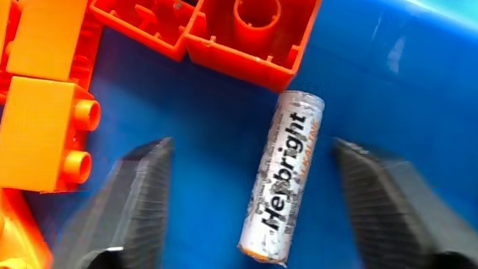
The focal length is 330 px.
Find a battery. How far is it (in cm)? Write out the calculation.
Location: (281, 175)
Edge pixels: (260, 262), (302, 92)
Apparent size = sqrt((302 - 260)**2 + (262 - 92)**2) = 175 px
Real size ~ 5.1 cm
Distance from the camera = focal length * real size / apparent size = 330 * 5.1 / 175 = 9.6 cm
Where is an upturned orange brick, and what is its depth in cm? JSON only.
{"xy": [253, 14], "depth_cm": 10.8}
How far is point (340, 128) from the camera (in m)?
0.113
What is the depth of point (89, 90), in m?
0.115
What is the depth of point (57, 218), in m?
0.111
